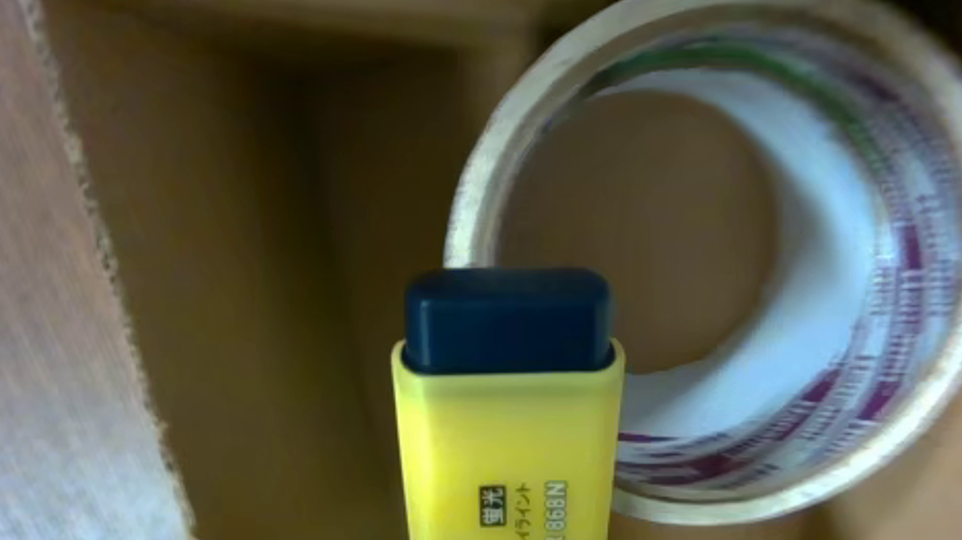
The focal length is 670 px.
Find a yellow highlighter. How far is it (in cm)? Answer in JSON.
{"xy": [507, 359], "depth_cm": 7.1}
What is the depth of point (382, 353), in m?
0.187
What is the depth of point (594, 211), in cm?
17.9
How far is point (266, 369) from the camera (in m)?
0.134
